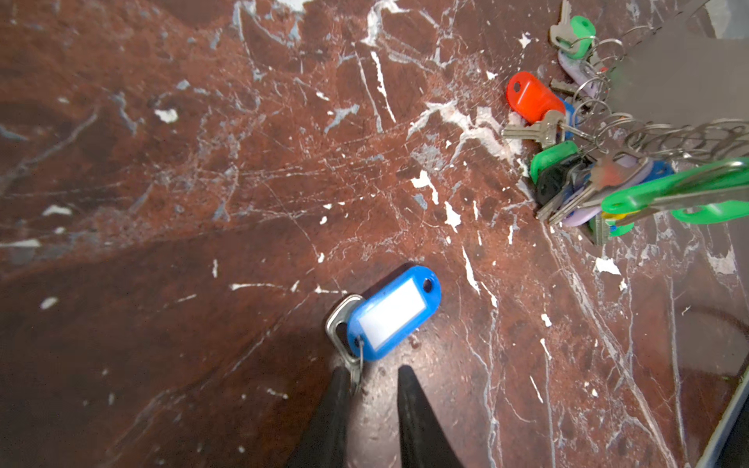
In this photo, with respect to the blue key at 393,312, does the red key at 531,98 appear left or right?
right
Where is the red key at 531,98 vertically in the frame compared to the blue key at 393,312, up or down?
up
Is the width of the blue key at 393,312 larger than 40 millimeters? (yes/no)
No
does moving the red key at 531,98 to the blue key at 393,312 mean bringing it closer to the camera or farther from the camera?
closer
